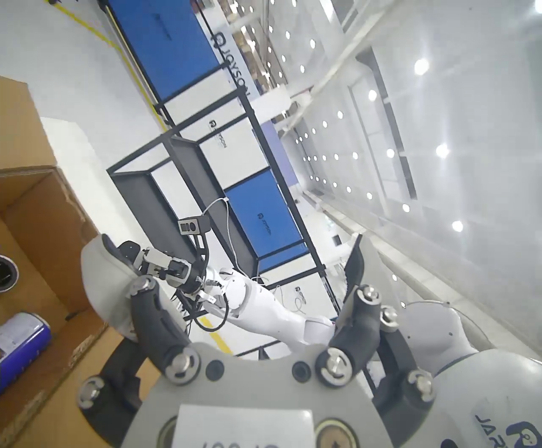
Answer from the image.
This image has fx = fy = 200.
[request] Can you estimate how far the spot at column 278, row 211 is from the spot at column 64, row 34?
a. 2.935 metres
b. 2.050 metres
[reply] a.
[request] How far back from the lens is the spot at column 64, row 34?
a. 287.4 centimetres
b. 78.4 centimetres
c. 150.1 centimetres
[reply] c.
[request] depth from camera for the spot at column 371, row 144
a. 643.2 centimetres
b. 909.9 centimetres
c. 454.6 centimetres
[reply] c.
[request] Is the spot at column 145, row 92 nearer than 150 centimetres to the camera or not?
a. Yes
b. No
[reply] b.
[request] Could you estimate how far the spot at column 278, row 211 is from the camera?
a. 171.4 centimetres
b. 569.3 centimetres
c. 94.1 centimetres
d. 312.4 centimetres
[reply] d.
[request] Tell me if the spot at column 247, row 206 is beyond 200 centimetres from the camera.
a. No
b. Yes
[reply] b.
